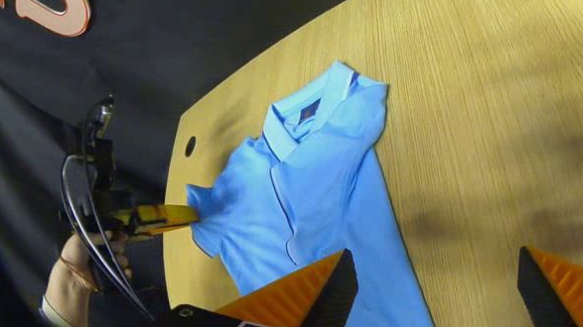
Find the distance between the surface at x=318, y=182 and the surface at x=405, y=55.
about 19.6 cm
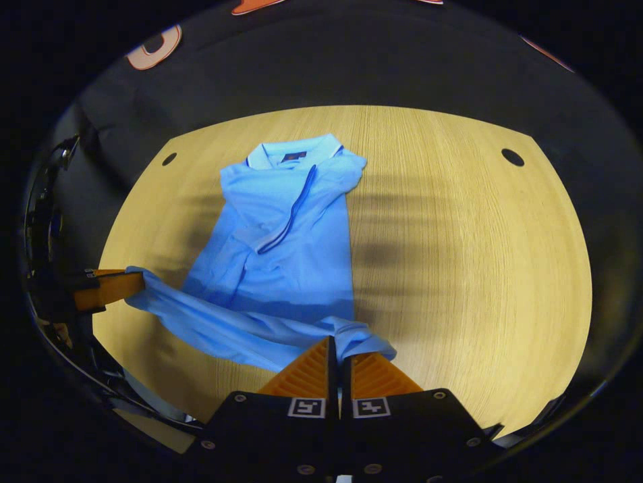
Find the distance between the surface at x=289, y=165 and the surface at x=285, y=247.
about 17.3 cm
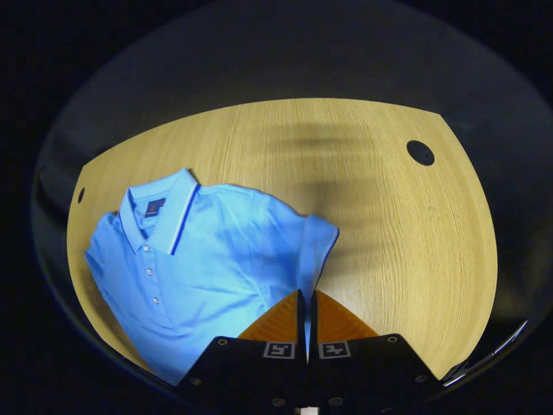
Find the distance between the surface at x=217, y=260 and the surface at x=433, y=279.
about 27.9 cm
